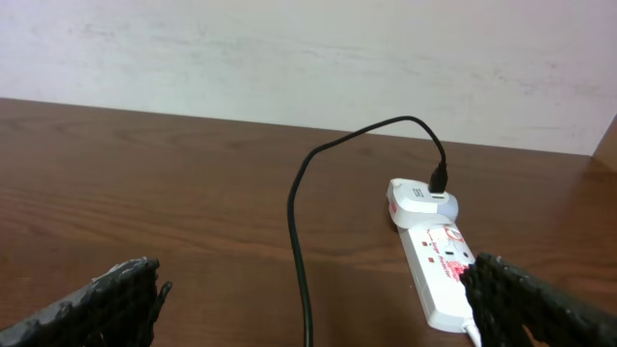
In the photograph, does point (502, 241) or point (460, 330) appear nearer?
point (460, 330)

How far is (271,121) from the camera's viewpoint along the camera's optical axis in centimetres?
63.1

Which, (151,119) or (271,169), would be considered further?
(151,119)

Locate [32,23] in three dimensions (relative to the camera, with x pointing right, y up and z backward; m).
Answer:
(-0.481, 0.262, -0.547)

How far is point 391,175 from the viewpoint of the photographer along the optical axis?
19.18 inches

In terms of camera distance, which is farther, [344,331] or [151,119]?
[151,119]

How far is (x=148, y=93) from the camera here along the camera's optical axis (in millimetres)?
603

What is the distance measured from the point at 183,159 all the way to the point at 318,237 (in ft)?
0.838

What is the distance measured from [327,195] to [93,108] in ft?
1.702

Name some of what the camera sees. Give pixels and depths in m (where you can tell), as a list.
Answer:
- white adapter (415,197): 0.343 m
- cable (292,223)

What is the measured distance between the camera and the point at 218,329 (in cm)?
25.5

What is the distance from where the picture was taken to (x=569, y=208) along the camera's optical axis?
0.455m

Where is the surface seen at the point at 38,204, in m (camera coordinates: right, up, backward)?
(-0.317, -0.039, -0.367)

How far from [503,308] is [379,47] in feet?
1.769

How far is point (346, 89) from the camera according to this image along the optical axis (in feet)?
1.931

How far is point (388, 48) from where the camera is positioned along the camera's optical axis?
1.801 feet

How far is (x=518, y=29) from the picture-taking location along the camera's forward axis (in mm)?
521

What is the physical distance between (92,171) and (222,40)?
302mm
